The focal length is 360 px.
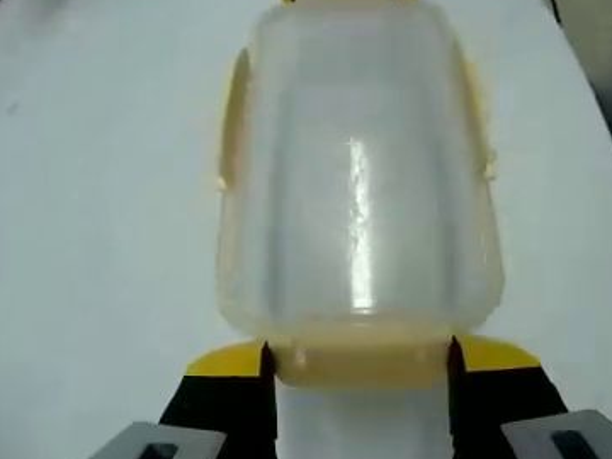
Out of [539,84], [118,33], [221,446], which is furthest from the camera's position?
[118,33]

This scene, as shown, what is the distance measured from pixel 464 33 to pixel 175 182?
255 mm

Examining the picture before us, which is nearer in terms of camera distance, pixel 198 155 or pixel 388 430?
pixel 388 430

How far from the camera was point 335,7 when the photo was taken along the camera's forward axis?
183 mm

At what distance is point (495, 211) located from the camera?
20.1cm

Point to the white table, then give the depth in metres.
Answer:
(62, 274), 0.237 metres

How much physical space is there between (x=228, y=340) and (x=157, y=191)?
115 millimetres

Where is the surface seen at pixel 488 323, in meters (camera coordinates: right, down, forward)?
(0.101, 0.057, 0.182)

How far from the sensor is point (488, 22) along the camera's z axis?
24.3 centimetres

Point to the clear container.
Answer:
[359,172]

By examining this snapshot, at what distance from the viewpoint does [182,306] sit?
216 mm

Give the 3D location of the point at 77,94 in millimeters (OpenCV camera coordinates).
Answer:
(-236, -121, 292)

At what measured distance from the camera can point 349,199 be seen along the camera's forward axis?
196 millimetres

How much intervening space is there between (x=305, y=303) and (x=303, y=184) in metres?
0.066

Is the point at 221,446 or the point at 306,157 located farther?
the point at 306,157

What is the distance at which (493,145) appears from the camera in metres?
0.214

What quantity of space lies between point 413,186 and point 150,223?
0.574 ft

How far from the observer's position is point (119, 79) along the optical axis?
28.5 cm

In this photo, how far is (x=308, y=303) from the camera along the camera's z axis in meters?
0.183
